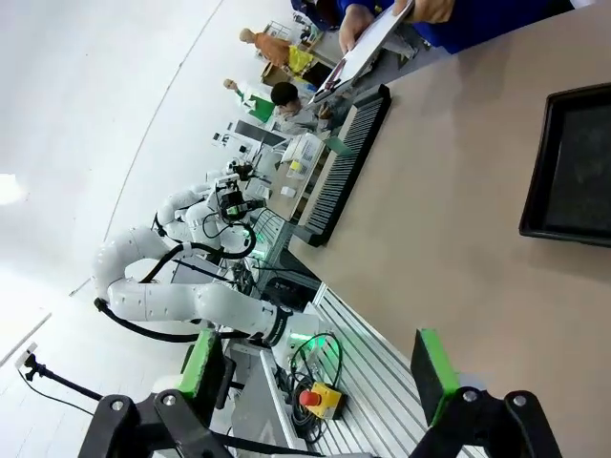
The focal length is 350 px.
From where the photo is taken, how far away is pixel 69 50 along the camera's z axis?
12.806 ft

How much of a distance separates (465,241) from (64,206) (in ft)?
18.409

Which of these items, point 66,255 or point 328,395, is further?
point 66,255

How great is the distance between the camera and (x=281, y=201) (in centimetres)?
236.3

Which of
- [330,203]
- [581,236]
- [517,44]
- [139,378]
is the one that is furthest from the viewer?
[139,378]

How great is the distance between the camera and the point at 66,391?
7.942 ft

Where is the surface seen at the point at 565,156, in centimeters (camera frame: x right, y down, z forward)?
(29.5, -9.1, 30.6)

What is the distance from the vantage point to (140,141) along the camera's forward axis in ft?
15.012

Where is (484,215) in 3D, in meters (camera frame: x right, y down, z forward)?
(0.241, -0.029, 0.425)

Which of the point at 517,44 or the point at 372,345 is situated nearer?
the point at 517,44

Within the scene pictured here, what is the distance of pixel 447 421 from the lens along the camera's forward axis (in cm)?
8.4

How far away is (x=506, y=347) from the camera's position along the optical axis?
314 millimetres

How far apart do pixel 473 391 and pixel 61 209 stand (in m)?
5.780

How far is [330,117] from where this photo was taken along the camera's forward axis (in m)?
2.806

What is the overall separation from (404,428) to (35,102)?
609.6cm

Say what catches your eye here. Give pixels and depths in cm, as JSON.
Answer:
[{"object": "black tray", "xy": [570, 163], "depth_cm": 29.7}]

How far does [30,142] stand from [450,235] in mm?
5947

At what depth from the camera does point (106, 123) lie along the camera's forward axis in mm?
4353
